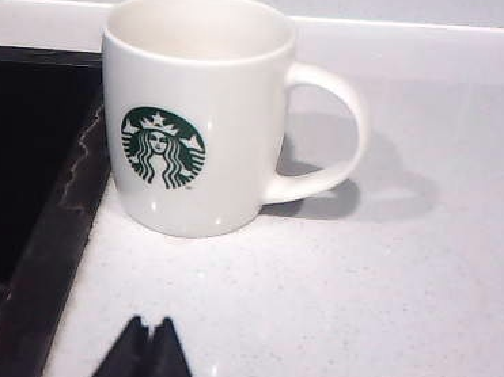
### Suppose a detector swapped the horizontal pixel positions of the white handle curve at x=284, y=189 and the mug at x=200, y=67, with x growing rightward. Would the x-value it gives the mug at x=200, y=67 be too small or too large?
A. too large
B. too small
A.

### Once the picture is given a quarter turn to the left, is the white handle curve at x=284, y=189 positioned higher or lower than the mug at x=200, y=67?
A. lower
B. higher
B.

